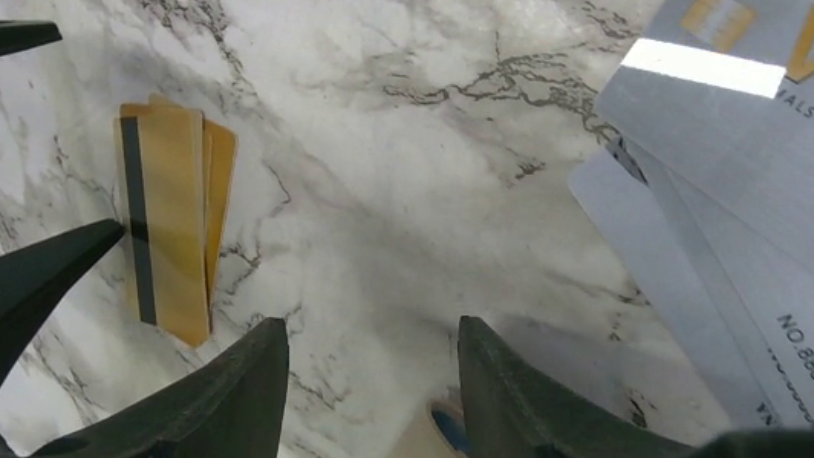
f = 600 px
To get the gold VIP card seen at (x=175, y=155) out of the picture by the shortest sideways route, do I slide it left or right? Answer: left
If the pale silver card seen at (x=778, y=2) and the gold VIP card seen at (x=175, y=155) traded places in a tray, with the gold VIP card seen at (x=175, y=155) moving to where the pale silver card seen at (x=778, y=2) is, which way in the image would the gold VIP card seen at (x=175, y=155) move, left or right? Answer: right
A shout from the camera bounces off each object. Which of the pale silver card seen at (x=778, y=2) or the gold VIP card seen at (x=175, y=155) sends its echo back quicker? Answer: the pale silver card
